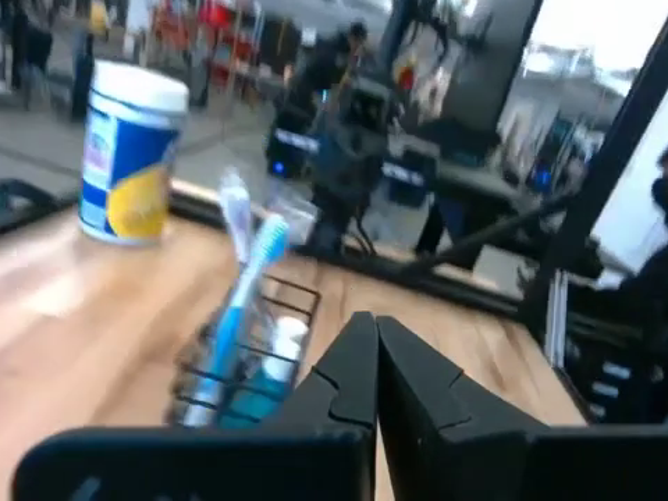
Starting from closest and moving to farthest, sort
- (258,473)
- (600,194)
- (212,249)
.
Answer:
(258,473), (212,249), (600,194)

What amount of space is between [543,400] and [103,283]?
444 millimetres

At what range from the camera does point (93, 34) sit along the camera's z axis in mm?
3435

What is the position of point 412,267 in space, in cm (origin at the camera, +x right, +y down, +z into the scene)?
(11.0, 2.5, 63.3)

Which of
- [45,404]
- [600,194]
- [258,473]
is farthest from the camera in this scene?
[600,194]

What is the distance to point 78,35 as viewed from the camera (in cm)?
342.1

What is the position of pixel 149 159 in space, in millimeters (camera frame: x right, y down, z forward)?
(-203, -100, 495)

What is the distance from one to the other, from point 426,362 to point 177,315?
1.221ft

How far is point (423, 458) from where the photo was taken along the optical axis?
6.6 centimetres

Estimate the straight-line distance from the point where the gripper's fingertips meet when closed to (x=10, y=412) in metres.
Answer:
0.291

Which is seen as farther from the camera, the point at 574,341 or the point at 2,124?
the point at 2,124

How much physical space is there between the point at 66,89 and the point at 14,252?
374.7 cm

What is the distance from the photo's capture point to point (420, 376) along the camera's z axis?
73 millimetres

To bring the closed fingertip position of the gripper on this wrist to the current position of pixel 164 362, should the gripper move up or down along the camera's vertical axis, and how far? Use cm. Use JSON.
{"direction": "down", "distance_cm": 7.0}

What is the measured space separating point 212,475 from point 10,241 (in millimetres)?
509

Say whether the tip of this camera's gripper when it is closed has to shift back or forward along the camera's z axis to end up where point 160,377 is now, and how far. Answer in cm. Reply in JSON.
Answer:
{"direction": "forward", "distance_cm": 23.4}

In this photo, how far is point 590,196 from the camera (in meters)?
0.658

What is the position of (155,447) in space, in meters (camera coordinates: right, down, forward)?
(-0.014, 0.015, 0.035)

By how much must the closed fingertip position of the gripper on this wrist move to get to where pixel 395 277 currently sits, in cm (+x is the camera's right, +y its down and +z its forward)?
(7.2, 1.6, 48.4)

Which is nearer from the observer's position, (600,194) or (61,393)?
(61,393)

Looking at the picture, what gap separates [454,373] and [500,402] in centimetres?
1.0

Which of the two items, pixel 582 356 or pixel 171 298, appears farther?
pixel 582 356

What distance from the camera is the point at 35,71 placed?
11.217 feet

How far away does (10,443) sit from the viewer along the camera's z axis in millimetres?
267

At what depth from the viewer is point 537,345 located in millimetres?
546

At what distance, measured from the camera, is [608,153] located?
0.630 metres

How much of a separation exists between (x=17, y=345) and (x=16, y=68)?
3983 millimetres
